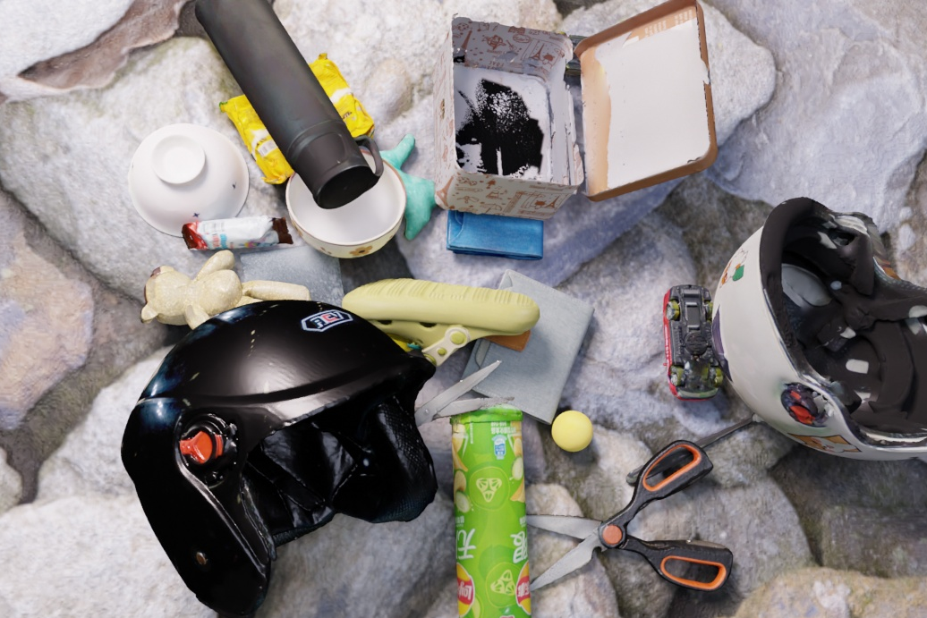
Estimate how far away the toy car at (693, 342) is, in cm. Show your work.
Opposite edges: (681, 285), (699, 399)
True size parallel to the image plane: about 11.9 cm
Size in the image = sqrt((699 - 681)^2 + (399 - 285)^2) = 115 px
Focal length: about 820 px
Distance = focal length * true size / size in the image = 820 * 11.9 / 115 = 84.9 cm
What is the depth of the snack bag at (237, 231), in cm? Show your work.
Opposite edges: (182, 236), (289, 230)
True size parallel to the image plane: about 10.4 cm
Size in the image = sqrt((289 - 182)^2 + (236 - 230)^2) = 107 px
Distance = focal length * true size / size in the image = 820 * 10.4 / 107 = 79.7 cm
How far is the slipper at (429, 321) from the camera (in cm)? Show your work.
Opposite edges: (342, 299), (536, 323)
True size parallel to the image plane: about 18.6 cm
Size in the image = sqrt((536 - 342)^2 + (323 - 299)^2) = 195 px
Distance = focal length * true size / size in the image = 820 * 18.6 / 195 = 78.2 cm
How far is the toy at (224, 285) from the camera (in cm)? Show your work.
Opposite edges: (142, 320), (294, 284)
True size parallel to the image plane: about 14.7 cm
Size in the image = sqrt((294 - 142)^2 + (320 - 284)^2) = 156 px
Distance = focal length * true size / size in the image = 820 * 14.7 / 156 = 77.3 cm
